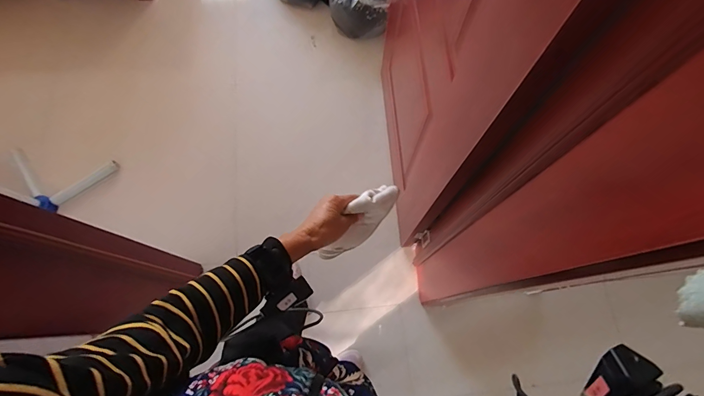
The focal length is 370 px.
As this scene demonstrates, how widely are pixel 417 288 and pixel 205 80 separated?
163.0 centimetres

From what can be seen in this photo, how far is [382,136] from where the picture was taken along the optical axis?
5.743 ft

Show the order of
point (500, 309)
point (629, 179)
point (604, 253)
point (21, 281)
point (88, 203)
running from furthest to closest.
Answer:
1. point (88, 203)
2. point (500, 309)
3. point (21, 281)
4. point (604, 253)
5. point (629, 179)

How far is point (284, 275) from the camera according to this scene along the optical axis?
482mm

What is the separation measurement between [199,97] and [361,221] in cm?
181.8

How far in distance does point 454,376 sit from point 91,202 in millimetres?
1508

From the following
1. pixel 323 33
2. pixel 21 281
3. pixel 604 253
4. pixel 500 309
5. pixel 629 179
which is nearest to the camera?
pixel 629 179

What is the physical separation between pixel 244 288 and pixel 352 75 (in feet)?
4.919

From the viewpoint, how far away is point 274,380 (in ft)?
1.006

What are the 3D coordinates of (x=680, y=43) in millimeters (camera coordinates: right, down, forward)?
(250, -118, 278)

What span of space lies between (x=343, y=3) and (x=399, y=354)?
1.458 meters

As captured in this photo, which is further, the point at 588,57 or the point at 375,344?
the point at 375,344

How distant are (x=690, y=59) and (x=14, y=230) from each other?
88.4 cm

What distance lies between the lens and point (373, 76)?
1.759 m

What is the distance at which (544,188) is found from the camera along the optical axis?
50.7cm

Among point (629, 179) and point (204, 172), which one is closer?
point (629, 179)

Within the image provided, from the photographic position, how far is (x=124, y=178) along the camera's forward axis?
1.528 m

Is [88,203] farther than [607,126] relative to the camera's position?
Yes

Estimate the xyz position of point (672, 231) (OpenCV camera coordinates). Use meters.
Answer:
(0.268, 0.028, 0.303)

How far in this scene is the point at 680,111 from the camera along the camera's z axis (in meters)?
0.292

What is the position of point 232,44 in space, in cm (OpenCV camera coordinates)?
(-67.0, -86.1, 208.9)

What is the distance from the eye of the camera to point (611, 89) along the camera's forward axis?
34.8cm

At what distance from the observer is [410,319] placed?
4.571 ft
